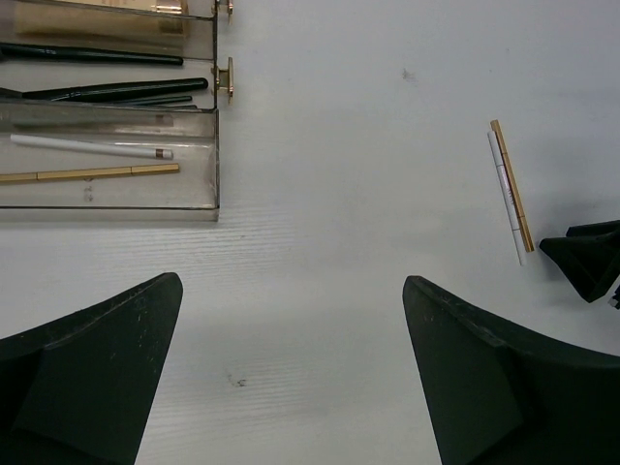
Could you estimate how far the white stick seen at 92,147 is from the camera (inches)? 12.8
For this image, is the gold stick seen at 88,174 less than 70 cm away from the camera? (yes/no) Yes.
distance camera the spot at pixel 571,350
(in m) 0.075
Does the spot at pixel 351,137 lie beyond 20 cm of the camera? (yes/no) Yes.
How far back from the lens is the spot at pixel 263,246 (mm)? 352
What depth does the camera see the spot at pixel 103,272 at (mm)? 319
